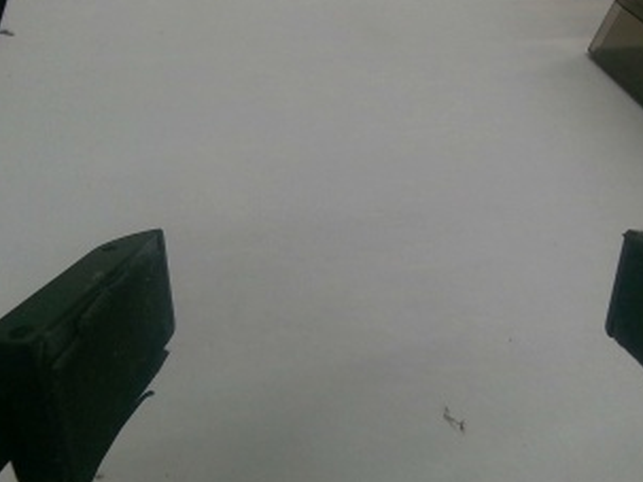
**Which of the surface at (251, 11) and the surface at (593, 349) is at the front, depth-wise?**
The surface at (593, 349) is nearer.

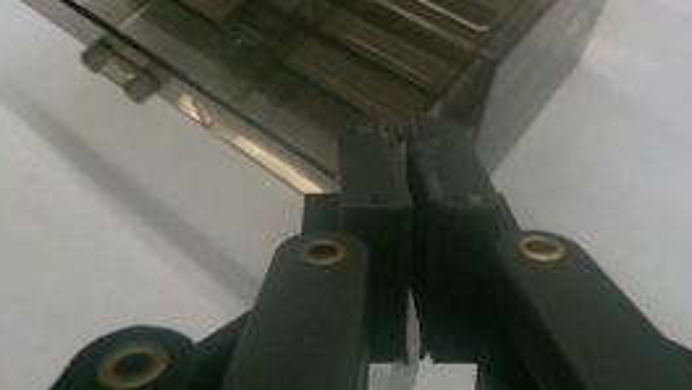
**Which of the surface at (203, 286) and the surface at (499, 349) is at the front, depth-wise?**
The surface at (499, 349) is nearer.

